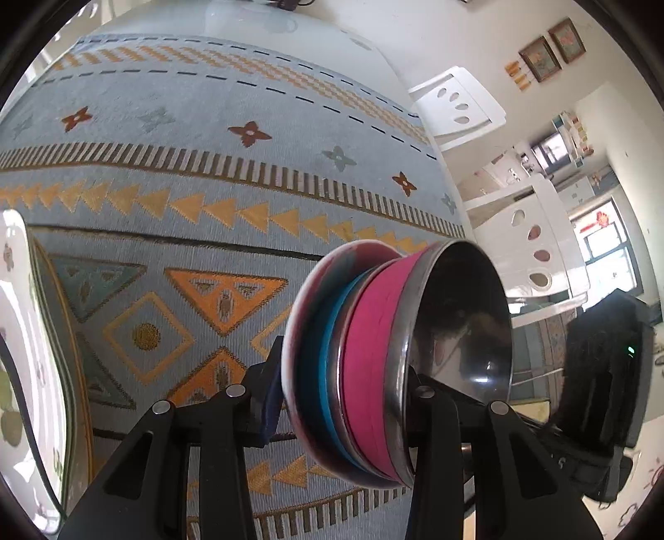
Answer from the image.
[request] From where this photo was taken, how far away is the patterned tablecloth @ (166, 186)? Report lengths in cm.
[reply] Estimated at 15.3 centimeters.
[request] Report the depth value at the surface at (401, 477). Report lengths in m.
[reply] Somewhere near 0.068 meters.
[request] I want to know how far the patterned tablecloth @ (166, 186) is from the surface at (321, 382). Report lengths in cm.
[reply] About 17.1 centimeters apart.
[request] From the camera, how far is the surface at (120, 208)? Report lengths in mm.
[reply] About 129 millimeters.
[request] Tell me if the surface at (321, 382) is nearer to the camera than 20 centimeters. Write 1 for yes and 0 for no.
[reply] 1
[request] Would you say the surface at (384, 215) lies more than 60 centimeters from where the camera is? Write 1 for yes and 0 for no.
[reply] 0
